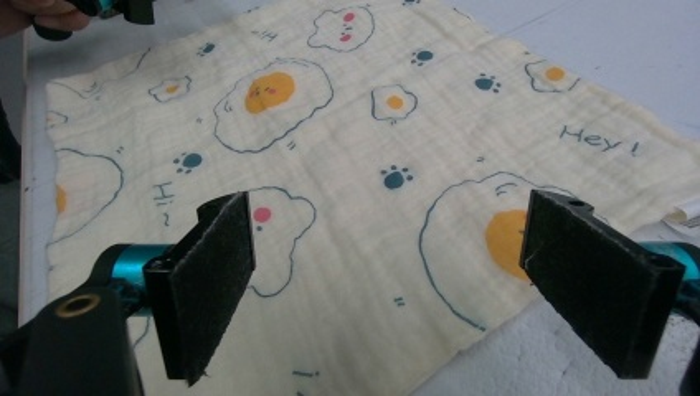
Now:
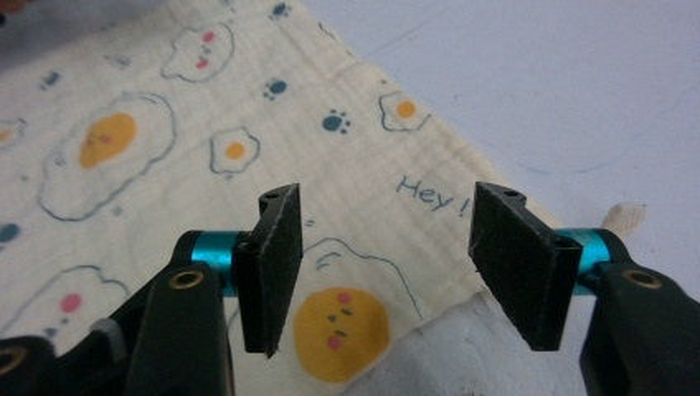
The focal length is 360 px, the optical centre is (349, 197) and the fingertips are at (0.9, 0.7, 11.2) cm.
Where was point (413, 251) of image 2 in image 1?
[589, 182]
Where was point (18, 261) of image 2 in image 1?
[206, 182]
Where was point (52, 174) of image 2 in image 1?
[222, 117]
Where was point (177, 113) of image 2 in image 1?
[331, 73]
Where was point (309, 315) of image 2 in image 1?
[500, 230]
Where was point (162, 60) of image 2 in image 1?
[307, 34]
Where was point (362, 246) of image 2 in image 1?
[537, 178]
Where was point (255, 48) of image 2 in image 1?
[394, 26]
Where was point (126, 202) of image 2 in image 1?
[299, 138]
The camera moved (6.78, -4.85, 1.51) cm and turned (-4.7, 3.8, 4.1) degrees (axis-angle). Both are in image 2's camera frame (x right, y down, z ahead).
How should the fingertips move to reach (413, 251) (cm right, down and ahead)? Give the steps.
In image 1: (589, 182)
Lens distortion: small
Without the rotation = (589, 182) rotated by (4.7, -3.8, -4.1) degrees = (555, 138)
Parallax in x = 555 - 413 = 142 px
Pixels from centre = 555 - 349 = 206 px
Depth = (focal length * move right - pixels from centre * move ahead) / parallax = (360 * 6.78 - 206 * 1.51) / 142 = (2440.8 - 311.06) / 142 = 2129.74 / 142 = 15.0 cm
Right of the camera = (x - centre x) * depth / focal length = (413 - 349) * 15.0 / 360 = 2.7 cm
Down from the camera = (y - centre y) * depth / focal length = (251 - 197) * 15.0 / 360 = 2.2 cm
From the fingertips = (right, down, depth) - fingertips = (2.7, 2.2, 15.0) - (0.9, 0.7, 11.2) = (1.8, 1.5, 3.8) cm
Would closing now pinch that exact spot? no
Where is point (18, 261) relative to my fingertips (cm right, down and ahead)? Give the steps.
In image 1: (206, 182)
Lens distortion: small
Without the rotation = (206, 182) rotated by (4.7, -3.8, -4.1) degrees = (175, 163)
Parallax in x = 175 - 18 = 157 px
Pixels from centre = 175 - 349 = -174 px
Depth = (focal length * move right - pixels from centre * move ahead) / parallax = (360 * 6.78 - (-174) * 1.51) / 157 = (2440.8 - (-262.74)) / 157 = 2703.54 / 157 = 17.2 cm
Right of the camera = (x - centre x) * depth / focal length = (18 - 349) * 17.2 / 360 = -15.8 cm
Down from the camera = (y - centre y) * depth / focal length = (261 - 197) * 17.2 / 360 = 3.1 cm
From the fingertips = (right, down, depth) - fingertips = (-15.8, 3.1, 17.2) - (0.9, 0.7, 11.2) = (-16.7, 2.4, 6.0) cm
Would closing now pinch that exact spot? no
